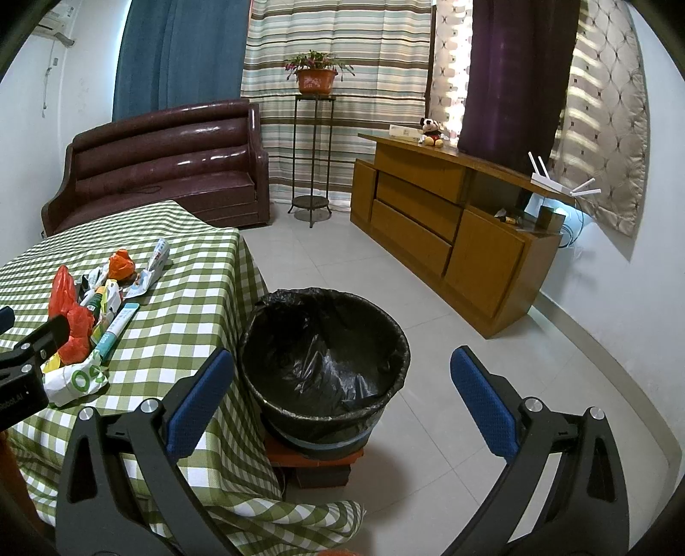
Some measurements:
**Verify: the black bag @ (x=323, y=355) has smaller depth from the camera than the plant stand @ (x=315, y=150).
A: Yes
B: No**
A

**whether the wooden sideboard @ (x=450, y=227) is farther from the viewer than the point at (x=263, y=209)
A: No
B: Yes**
A

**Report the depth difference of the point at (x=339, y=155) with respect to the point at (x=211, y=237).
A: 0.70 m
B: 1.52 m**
B

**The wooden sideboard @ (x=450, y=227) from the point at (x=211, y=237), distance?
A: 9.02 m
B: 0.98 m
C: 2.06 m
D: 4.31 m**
B

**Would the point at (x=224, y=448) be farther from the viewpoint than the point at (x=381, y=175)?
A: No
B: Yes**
A

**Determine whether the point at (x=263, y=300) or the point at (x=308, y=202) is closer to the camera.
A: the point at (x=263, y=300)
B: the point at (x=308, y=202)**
A

